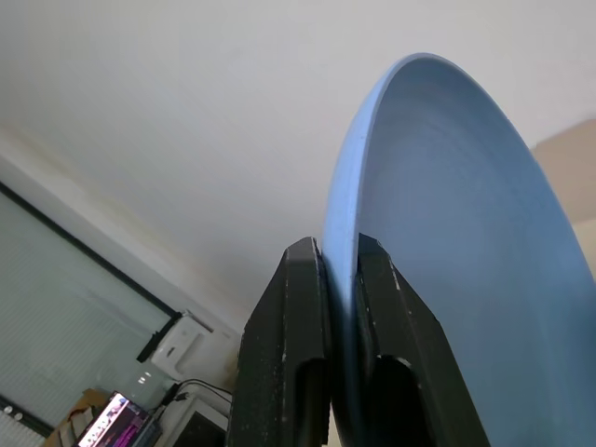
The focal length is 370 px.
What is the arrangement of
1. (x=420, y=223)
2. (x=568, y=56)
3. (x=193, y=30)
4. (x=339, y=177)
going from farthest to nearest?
(x=193, y=30), (x=568, y=56), (x=420, y=223), (x=339, y=177)

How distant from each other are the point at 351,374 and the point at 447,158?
0.435 ft

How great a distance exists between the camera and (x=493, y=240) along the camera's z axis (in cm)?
18.6

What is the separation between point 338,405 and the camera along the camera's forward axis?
6.8cm

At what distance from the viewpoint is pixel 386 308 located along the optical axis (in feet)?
0.22

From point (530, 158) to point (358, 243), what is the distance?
174mm

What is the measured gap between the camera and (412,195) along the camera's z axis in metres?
0.15

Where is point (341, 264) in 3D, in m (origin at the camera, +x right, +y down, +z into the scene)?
(0.010, 0.008, 0.074)

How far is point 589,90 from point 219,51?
0.65 meters

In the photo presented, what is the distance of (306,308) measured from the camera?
0.215ft

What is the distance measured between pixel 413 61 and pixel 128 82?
0.97 meters

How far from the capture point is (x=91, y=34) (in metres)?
0.87

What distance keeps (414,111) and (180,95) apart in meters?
0.84

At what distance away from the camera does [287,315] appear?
0.212 ft

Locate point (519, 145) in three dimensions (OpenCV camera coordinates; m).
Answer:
(0.120, -0.042, 0.193)

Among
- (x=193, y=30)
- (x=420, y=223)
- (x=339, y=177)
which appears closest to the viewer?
(x=339, y=177)

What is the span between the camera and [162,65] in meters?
0.84

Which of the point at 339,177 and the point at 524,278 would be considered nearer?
the point at 339,177

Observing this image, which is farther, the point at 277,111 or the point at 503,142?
the point at 277,111

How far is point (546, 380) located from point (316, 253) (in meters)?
0.15

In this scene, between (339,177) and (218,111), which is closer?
(339,177)

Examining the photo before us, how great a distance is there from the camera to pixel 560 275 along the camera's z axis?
0.19 meters

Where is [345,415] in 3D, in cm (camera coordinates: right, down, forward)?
(1.0, 3.5, 6.6)
